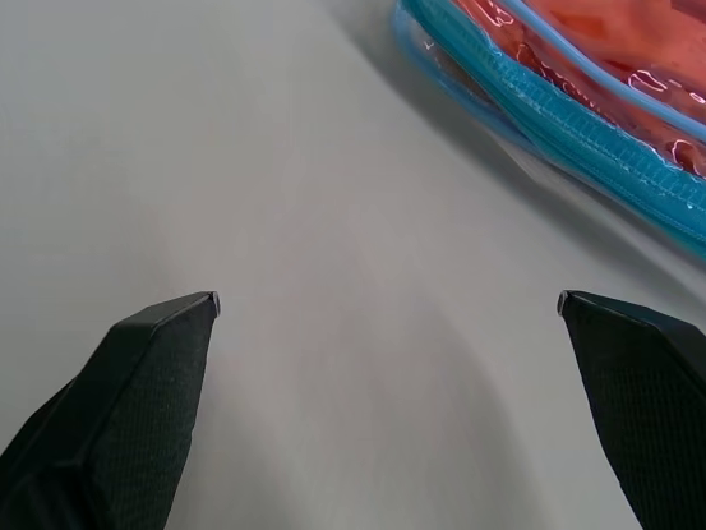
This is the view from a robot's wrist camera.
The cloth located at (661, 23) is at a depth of 15.8 cm.
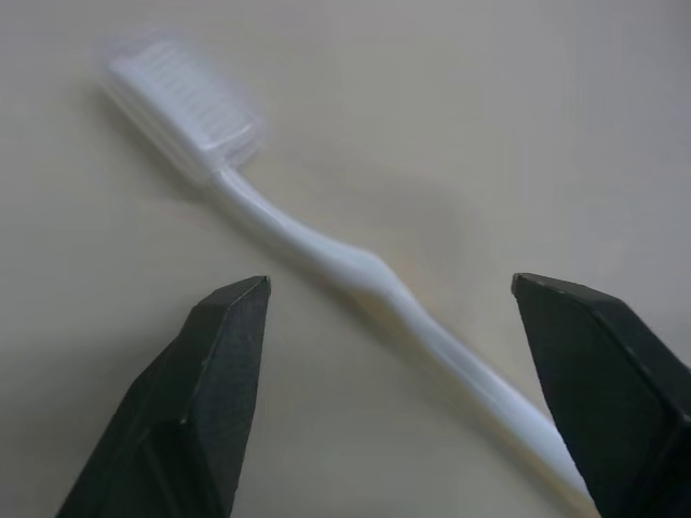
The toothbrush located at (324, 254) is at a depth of 11.2 cm.
